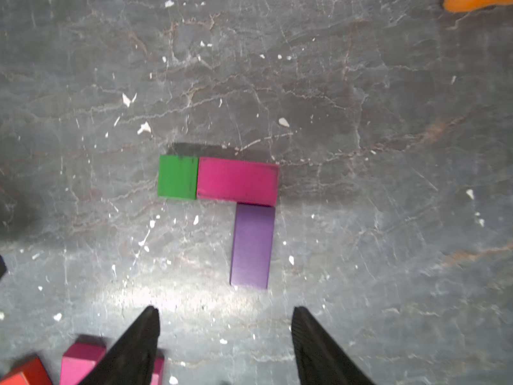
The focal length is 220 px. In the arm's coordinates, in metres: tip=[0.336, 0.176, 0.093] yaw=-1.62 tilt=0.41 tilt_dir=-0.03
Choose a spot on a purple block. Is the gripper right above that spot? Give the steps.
Purple block: pixel (254, 229)
Going straight down, the gripper lands at: (231, 259)
Offset right in the picture ≈ 0.017 m
Offset up in the picture ≈ 0.023 m
Picture right, in the arm's axes = (cos(yaw), sin(yaw)) = (cos(-1.62), sin(-1.62)) = (-0.049, -0.999)
Picture up, in the arm's axes = (-sin(yaw), cos(yaw)) = (0.999, -0.049)
Move = offset right × picture right + offset up × picture up = 0.017 × (-0.049, -0.999) + 0.023 × (0.999, -0.049) = (0.022, -0.018) m
Target = tip + move = (0.336, 0.176) + (0.022, -0.018) = (0.358, 0.158) m
Length of the move = √(0.022² + (-0.018)²) = 0.028 m
Lined up (within 0.02 m)? 0.028 ≥ 0.02, so no
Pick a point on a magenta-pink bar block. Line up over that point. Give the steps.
Magenta-pink bar block: pixel (162, 361)
Going straight down, the gripper lands at: (231, 259)
Offset right in the picture ≈ -0.058 m
Offset up in the picture ≈ -0.088 m
Picture right, in the arm's axes = (cos(yaw), sin(yaw)) = (cos(-1.62), sin(-1.62)) = (-0.049, -0.999)
Picture up, in the arm's axes = (-sin(yaw), cos(yaw)) = (0.999, -0.049)
Move = offset right × picture right + offset up × picture up = -0.058 × (-0.049, -0.999) + (-0.088) × (0.999, -0.049) = (-0.085, 0.062) m
Target = tip + move = (0.336, 0.176) + (-0.085, 0.062) = (0.251, 0.238) m
Length of the move = √((-0.085)² + 0.062²) = 0.105 m
Lined up already (within 0.02 m)? 0.105 ≥ 0.02, so no
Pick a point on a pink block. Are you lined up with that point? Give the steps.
Pink block: pixel (243, 182)
Going straight down, the gripper lands at: (231, 259)
Offset right in the picture ≈ 0.008 m
Offset up in the picture ≈ 0.055 m
Picture right, in the arm's axes = (cos(yaw), sin(yaw)) = (cos(-1.62), sin(-1.62)) = (-0.049, -0.999)
Picture up, in the arm's axes = (-sin(yaw), cos(yaw)) = (0.999, -0.049)
Move = offset right × picture right + offset up × picture up = 0.008 × (-0.049, -0.999) + 0.055 × (0.999, -0.049) = (0.055, -0.011) m
Target = tip + move = (0.336, 0.176) + (0.055, -0.011) = (0.391, 0.165) m
Length of the move = √(0.055² + (-0.011)²) = 0.056 m
Lined up (within 0.02 m)? 0.056 ≥ 0.02, so no
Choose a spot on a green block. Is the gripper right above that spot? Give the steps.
Green block: pixel (177, 167)
Going straight down, the gripper lands at: (231, 259)
Offset right in the picture ≈ -0.040 m
Offset up in the picture ≈ 0.065 m
Picture right, in the arm's axes = (cos(yaw), sin(yaw)) = (cos(-1.62), sin(-1.62)) = (-0.049, -0.999)
Picture up, in the arm's axes = (-sin(yaw), cos(yaw)) = (0.999, -0.049)
Move = offset right × picture right + offset up × picture up = -0.040 × (-0.049, -0.999) + 0.065 × (0.999, -0.049) = (0.067, 0.037) m
Target = tip + move = (0.336, 0.176) + (0.067, 0.037) = (0.403, 0.213) m
Length of the move = √(0.067² + 0.037²) = 0.077 m
Lined up (within 0.02 m)? 0.077 ≥ 0.02, so no
